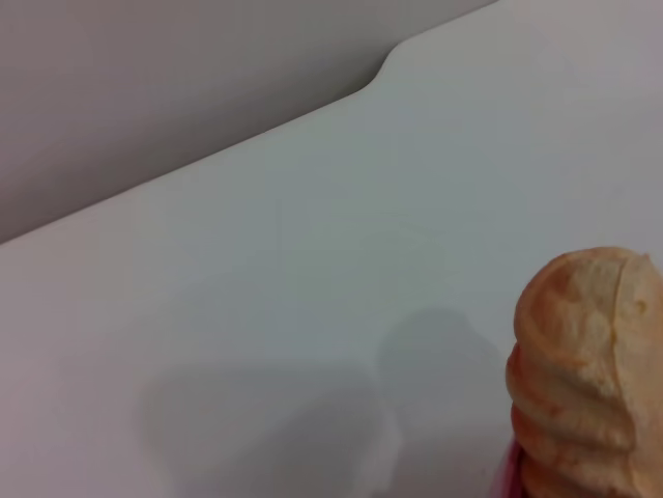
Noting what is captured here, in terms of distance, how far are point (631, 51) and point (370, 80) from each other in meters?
0.182

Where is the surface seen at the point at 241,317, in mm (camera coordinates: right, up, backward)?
(-40, -33, -309)

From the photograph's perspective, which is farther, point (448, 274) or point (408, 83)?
point (408, 83)

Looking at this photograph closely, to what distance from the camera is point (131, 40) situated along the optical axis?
307 millimetres

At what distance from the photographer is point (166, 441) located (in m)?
0.272

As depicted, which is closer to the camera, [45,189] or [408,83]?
[45,189]

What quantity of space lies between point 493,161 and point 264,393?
7.75 inches

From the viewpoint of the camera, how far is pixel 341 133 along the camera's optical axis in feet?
1.267

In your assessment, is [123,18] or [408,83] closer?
[123,18]

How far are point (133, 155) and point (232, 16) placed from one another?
9.7 cm

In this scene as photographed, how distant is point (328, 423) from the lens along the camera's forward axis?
11.02 inches

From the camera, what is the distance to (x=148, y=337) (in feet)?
0.985

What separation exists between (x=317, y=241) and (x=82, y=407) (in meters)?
0.139

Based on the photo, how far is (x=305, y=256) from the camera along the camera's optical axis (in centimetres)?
33.2

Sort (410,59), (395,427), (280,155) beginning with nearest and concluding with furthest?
(395,427)
(280,155)
(410,59)

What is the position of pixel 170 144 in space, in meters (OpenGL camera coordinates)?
(-0.091, 0.063, -0.376)

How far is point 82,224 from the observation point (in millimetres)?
336

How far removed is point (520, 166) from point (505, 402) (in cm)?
15.1

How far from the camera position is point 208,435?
27.4 centimetres

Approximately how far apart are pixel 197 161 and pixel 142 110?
1.64 inches

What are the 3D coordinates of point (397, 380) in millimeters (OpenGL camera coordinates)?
(34, -60, -294)

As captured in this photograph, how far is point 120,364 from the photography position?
291 mm

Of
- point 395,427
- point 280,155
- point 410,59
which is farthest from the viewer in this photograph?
point 410,59
